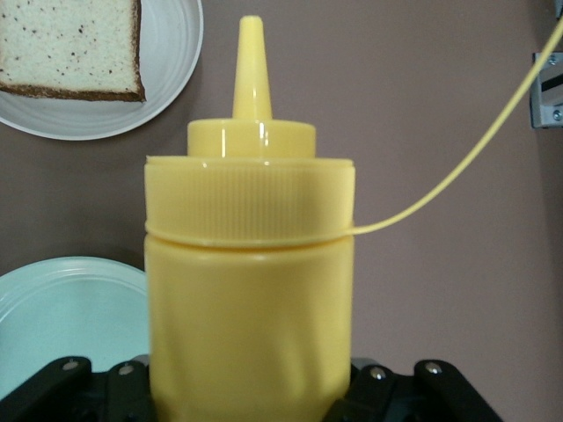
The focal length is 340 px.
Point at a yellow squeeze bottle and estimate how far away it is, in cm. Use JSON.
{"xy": [249, 243], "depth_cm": 7.2}
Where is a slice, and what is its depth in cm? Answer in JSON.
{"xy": [65, 48], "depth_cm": 26.9}
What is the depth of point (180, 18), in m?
0.290
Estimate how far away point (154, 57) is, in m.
0.289
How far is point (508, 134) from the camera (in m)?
0.366
